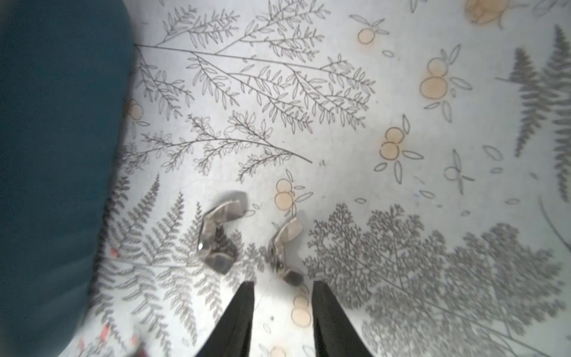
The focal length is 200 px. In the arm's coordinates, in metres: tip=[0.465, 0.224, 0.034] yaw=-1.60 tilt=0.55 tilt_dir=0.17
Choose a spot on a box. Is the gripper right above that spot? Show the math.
Box: pixel (62, 155)
Going straight down, the gripper lands at: (286, 283)
Offset right in the image: about -0.095 m
Offset up in the image: about 0.058 m
Image right, in the arm's axes = (cos(yaw), sin(yaw)) = (cos(-1.60), sin(-1.60)) = (-0.029, -1.000)
Image up, in the arm's axes = (-sin(yaw), cos(yaw)) = (1.000, -0.029)
Move = offset right * image right + offset up * image up = -0.095 * (-0.029, -1.000) + 0.058 * (1.000, -0.029) = (0.061, 0.093) m
Goal = tip + move = (0.465, 0.224) + (0.061, 0.093) = (0.526, 0.317) m
Distance to move = sqrt(0.061^2 + 0.093^2) = 0.111 m
Lined up (within 0.02 m)? 0.111 >= 0.02, so no
